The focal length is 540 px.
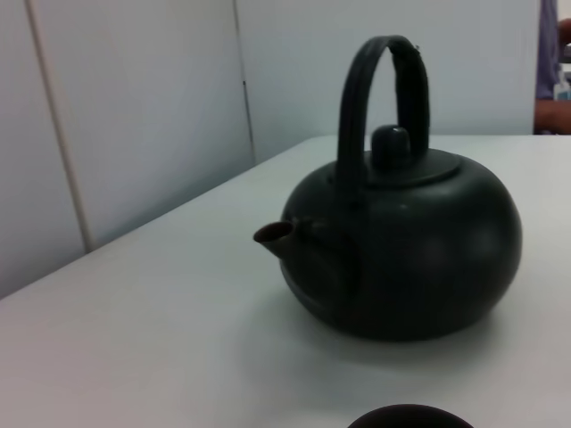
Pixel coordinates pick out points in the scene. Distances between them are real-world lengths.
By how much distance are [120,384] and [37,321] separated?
113mm

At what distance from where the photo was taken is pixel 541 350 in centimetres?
26.9

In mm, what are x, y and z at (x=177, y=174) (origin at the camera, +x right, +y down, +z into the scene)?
(-119, -49, 631)

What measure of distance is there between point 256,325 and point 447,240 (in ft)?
0.417

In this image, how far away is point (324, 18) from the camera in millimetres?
723

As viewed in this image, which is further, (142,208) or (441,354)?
(142,208)

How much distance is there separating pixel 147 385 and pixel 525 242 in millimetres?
270

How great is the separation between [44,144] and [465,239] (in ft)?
1.142

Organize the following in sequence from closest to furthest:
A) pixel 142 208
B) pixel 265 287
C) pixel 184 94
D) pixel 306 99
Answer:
pixel 265 287, pixel 142 208, pixel 184 94, pixel 306 99

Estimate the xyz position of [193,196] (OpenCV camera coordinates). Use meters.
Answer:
(-0.105, -0.024, 0.663)

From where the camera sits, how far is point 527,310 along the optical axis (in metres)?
0.303

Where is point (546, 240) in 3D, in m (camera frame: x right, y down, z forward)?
(0.186, 0.017, 0.383)

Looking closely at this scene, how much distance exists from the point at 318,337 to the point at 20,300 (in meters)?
0.230

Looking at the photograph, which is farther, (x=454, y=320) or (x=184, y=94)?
(x=184, y=94)

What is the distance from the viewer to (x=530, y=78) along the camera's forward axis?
0.661 meters

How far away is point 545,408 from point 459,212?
92 mm

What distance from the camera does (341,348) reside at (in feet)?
0.953

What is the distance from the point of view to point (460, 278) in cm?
25.6

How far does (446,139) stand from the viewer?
0.692 m

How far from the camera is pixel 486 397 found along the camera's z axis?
243 mm

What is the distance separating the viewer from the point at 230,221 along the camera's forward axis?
1.644ft

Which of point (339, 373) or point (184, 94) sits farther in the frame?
point (184, 94)

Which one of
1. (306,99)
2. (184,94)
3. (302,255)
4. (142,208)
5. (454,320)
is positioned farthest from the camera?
(306,99)
